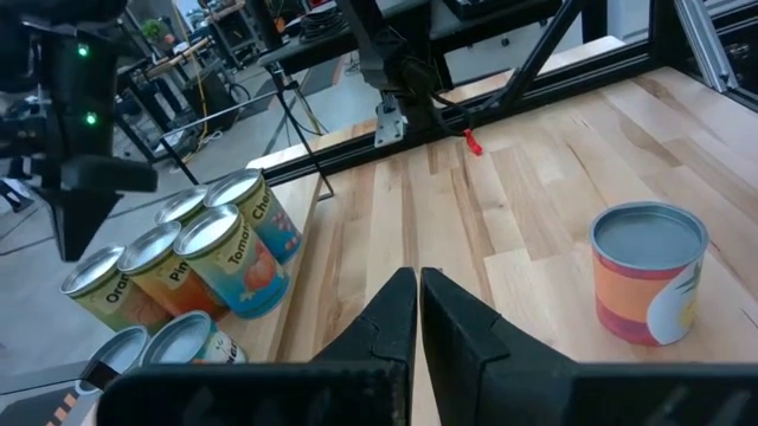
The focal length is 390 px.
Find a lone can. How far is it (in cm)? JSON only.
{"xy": [646, 266], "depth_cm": 24.1}
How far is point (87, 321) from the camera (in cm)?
225.6
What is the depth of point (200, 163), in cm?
365.6
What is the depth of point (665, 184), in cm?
38.5
